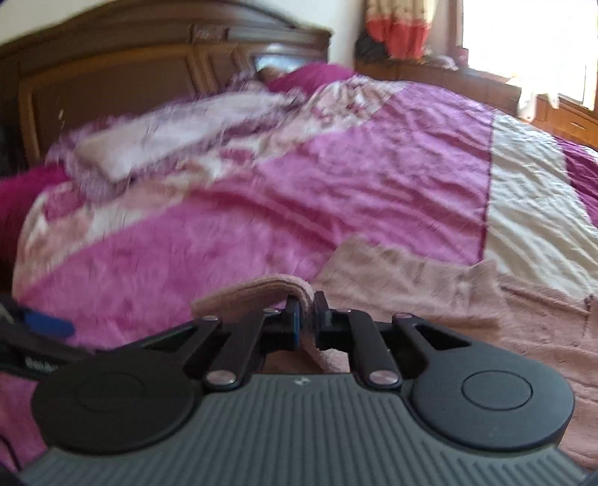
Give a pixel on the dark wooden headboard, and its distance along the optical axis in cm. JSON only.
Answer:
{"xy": [131, 75], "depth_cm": 76.5}

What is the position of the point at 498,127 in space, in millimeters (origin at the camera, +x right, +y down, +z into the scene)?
(725, -383, 786)

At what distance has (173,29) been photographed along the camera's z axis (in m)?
0.865

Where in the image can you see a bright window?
[531, 45]

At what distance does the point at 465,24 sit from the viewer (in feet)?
5.707

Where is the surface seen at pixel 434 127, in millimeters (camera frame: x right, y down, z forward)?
(431, -338, 791)

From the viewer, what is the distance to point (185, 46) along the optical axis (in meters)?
0.925

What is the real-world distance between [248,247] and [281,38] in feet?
5.219

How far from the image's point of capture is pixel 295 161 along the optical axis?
1.874 ft

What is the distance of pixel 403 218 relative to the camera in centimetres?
37.5

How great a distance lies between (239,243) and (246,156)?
0.313 m

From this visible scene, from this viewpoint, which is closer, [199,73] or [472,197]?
[472,197]

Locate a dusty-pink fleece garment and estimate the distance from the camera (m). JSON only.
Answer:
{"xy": [449, 299], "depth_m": 0.240}

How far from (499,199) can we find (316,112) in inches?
26.03

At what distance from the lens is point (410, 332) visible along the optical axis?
0.076 metres

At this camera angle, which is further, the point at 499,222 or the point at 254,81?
the point at 254,81

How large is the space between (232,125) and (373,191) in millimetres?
477

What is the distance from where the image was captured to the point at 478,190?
1.470ft

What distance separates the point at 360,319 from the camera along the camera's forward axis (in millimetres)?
90

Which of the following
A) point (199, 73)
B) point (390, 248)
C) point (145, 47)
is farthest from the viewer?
point (199, 73)
